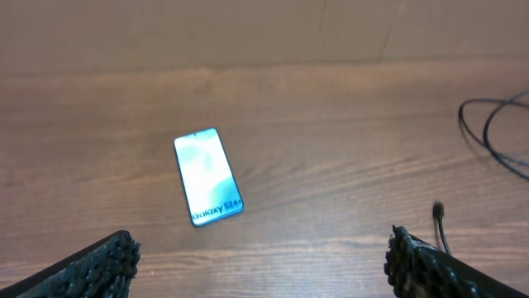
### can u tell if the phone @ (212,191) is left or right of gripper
Left

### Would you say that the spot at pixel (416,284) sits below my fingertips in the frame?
Yes

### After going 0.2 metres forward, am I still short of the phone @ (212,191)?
Yes

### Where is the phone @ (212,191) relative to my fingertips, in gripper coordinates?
Left: 0.078 metres / down: 0.156 metres / forward: 0.255 metres

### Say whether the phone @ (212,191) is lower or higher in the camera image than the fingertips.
Higher

